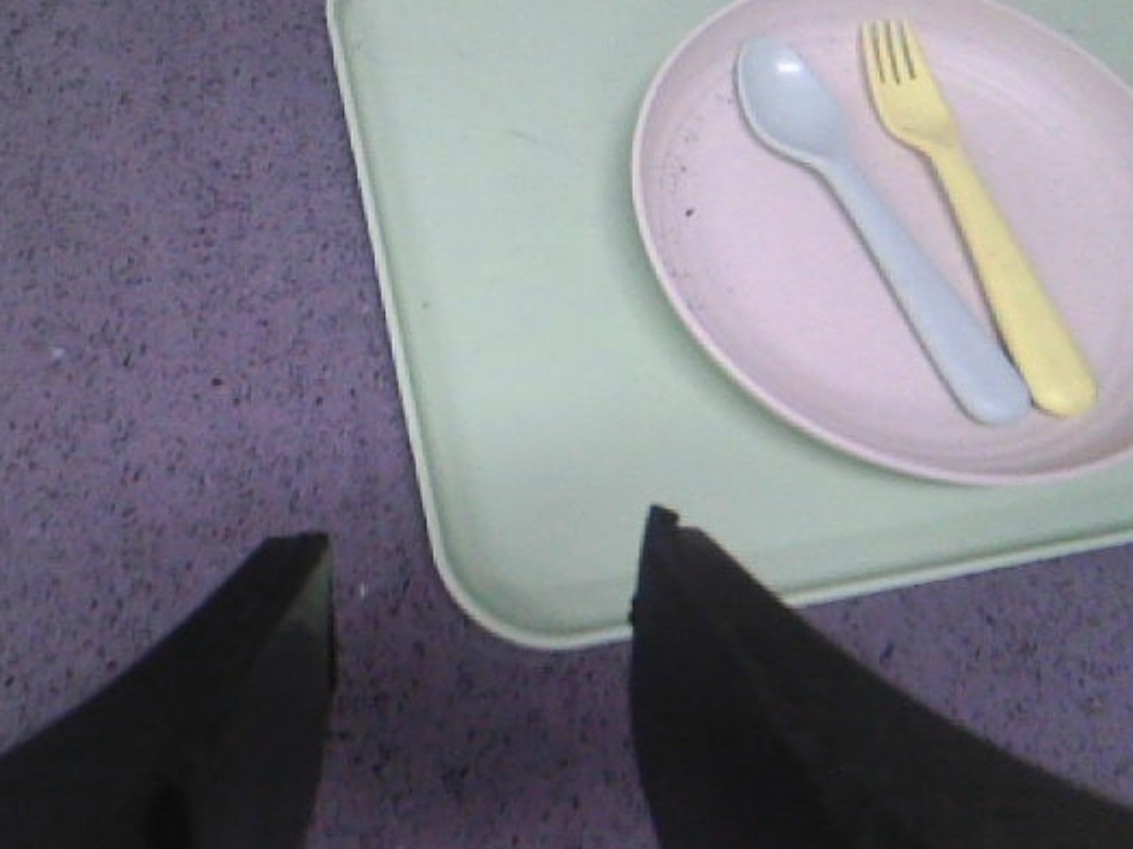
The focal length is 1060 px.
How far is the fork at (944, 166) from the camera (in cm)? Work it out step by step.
True span ~ 15.7 cm
Opposite edges: (870, 25), (1074, 415)
Apparent span = sqrt((1074 - 870)**2 + (415 - 25)**2) = 440 px
Distance from the camera = focal length * true span / apparent span = 1060 * 15.7 / 440 = 37.8 cm
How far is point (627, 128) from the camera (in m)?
0.38
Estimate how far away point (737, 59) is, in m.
0.38
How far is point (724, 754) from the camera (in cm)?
8.9
